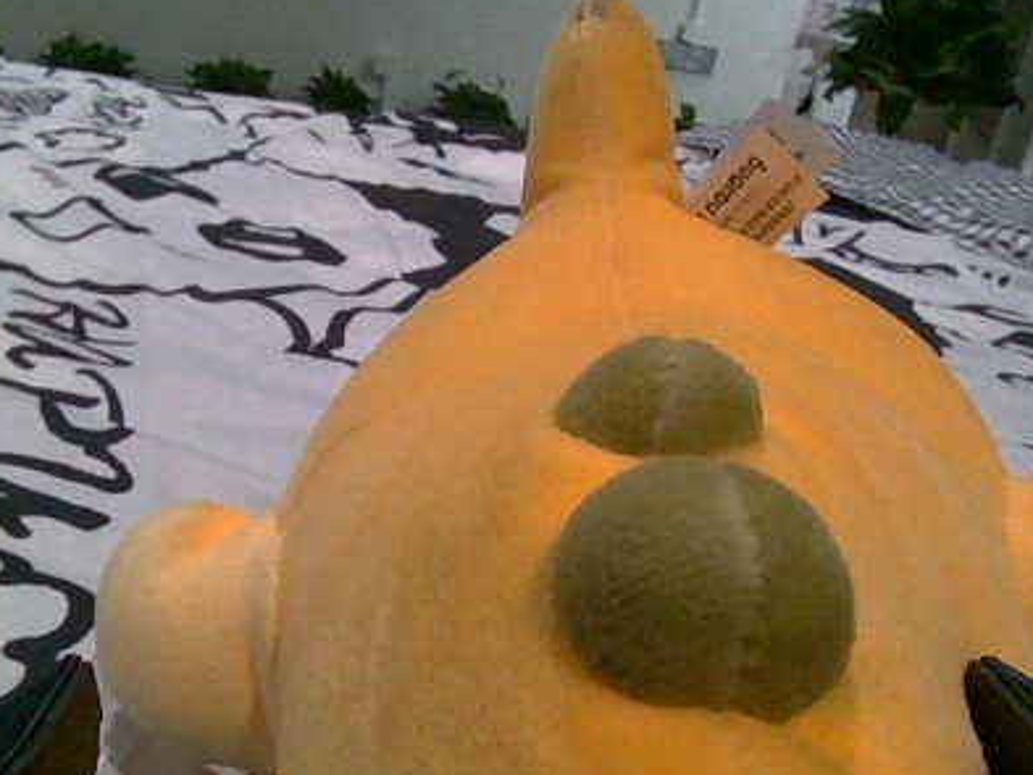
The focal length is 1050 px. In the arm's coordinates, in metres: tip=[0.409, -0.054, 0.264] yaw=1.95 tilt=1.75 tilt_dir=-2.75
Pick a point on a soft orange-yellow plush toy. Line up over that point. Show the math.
Soft orange-yellow plush toy: at (435, 715)
Where the gripper would land: (515, 697)
Offset right in the image: about -0.009 m
Offset up in the image: about -0.012 m
Image right, in the arm's axes = (cos(yaw), sin(yaw)) = (cos(1.95), sin(1.95)) = (-0.370, 0.929)
Image up, in the arm's axes = (-sin(yaw), cos(yaw)) = (-0.929, -0.370)
Move = offset right * image right + offset up * image up = -0.009 * (-0.370, 0.929) + (-0.012) * (-0.929, -0.370) = (0.014, -0.004) m
Target = tip + move = (0.409, -0.054) + (0.014, -0.004) = (0.423, -0.058) m
Length of the move = sqrt(0.014^2 + (-0.004)^2) = 0.015 m
Lined up before moving (within 0.02 m)? 0.015 < 0.02, so yes
